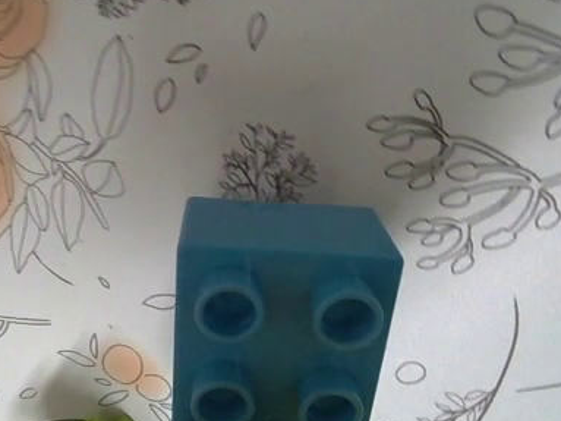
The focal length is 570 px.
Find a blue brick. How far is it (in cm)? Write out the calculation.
Location: (286, 286)
Endpoints: (178, 304), (383, 345)
Span in pixels = √((383 - 178)² + (345 - 304)²) = 209 px
Physical span ≈ 3.1 cm
Distance = focal length × physical span / span in pixels = 570 × 3.1 / 209 = 8.5 cm
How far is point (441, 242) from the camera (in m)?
0.107
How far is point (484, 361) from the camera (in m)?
0.116
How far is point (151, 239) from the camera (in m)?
0.126
